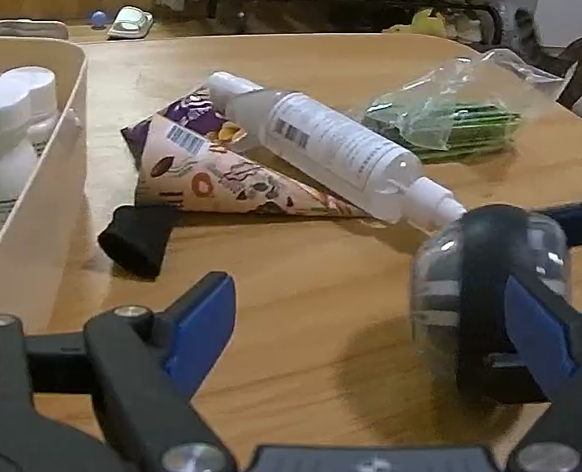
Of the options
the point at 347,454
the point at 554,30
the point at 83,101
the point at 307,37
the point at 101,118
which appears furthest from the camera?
the point at 554,30

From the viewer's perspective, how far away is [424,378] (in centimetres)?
22.7

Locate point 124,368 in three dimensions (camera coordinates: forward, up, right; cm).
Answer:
(8.9, -2.1, -2.5)

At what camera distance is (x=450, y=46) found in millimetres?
562

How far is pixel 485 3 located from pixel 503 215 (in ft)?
7.065

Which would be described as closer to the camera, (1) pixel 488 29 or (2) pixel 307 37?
(2) pixel 307 37

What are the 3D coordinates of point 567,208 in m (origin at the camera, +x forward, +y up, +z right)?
(0.218, 0.008, 0.107)

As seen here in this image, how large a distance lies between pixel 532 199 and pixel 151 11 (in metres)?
1.934

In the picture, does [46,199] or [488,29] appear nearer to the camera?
[46,199]

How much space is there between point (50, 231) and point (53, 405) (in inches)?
2.52

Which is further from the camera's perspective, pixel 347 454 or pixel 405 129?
pixel 405 129

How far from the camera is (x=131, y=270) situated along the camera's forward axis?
0.258 m

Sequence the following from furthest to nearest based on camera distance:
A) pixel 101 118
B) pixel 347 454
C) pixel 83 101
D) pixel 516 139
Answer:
pixel 516 139 > pixel 101 118 > pixel 83 101 > pixel 347 454

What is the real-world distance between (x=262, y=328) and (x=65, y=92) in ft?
0.494

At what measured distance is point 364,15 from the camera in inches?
81.92

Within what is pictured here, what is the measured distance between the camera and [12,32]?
62.47 inches

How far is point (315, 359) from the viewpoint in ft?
0.762

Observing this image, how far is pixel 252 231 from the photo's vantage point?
29.1 cm

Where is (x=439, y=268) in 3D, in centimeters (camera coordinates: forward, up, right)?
(19.2, -1.1, 4.8)

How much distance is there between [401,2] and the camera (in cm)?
198.3

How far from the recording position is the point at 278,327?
0.243 metres

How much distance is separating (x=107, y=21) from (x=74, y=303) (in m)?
1.935

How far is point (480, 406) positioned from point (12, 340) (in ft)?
0.584
